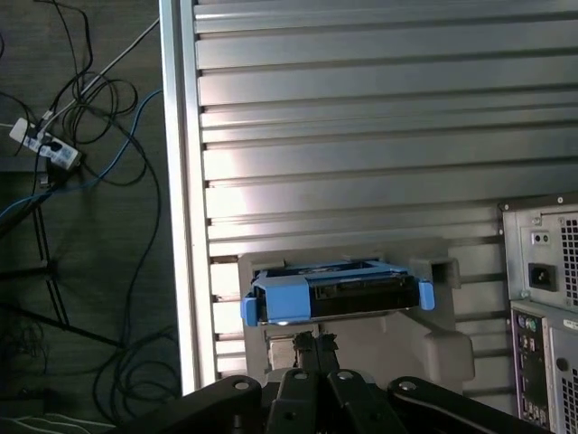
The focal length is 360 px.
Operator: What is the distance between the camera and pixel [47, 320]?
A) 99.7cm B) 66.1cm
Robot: A
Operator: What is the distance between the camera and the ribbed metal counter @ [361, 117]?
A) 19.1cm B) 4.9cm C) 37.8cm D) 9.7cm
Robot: C
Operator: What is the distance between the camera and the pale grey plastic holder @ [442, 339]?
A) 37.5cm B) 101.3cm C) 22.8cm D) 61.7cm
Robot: C
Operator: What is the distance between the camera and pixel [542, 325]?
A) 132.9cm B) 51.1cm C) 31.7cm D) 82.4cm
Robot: C
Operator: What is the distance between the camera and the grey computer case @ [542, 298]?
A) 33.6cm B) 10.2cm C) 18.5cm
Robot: A
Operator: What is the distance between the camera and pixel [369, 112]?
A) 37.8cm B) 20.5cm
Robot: A
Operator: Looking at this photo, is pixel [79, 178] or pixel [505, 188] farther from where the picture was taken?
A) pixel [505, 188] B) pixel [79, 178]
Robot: B
